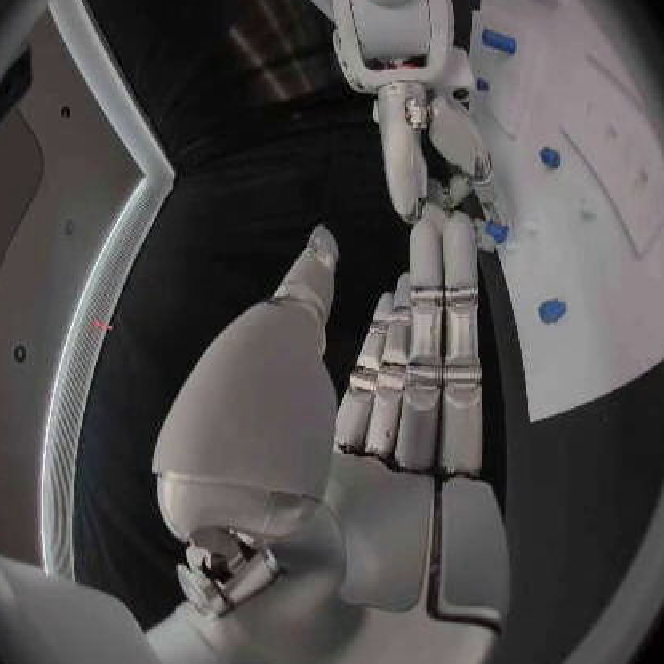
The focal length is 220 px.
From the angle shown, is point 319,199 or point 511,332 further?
point 319,199

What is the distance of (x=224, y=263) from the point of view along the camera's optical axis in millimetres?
848

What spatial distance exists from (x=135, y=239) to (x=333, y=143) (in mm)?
1295

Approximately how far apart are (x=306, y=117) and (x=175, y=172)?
3.030 ft

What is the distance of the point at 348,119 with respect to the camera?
104.2 centimetres

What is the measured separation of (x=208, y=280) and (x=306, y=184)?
58.1cm

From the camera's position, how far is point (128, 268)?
36.32 inches

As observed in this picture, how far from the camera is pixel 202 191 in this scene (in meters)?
1.067

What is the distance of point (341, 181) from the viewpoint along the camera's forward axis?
92.9cm

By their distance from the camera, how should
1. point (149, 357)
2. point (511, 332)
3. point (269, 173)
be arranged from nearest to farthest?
point (511, 332), point (149, 357), point (269, 173)

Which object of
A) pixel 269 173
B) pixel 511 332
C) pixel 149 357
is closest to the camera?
pixel 511 332

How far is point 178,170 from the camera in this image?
1.096m

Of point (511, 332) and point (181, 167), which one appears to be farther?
point (181, 167)

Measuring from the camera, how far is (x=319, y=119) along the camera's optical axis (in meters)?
1.069

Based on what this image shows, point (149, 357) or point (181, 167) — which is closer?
point (149, 357)

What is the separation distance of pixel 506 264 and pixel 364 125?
49.27 inches

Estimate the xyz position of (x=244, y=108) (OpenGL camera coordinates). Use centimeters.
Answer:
(-50.2, 105.5, -94.0)

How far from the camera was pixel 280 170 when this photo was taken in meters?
1.019

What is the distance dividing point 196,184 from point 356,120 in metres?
1.057

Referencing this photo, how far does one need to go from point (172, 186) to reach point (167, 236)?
0.388 m

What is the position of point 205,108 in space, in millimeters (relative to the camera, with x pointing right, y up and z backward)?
(-726, 1054, -867)

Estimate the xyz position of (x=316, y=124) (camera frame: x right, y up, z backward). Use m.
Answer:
(-0.085, 1.013, -1.084)

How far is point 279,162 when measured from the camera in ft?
3.440
